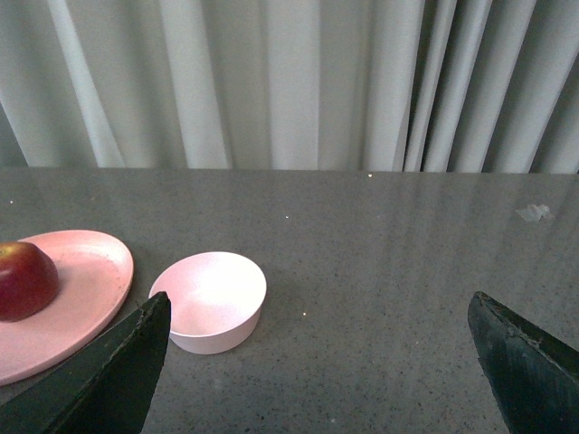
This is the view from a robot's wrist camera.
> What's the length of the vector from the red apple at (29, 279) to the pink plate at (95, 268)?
approximately 9.1 cm
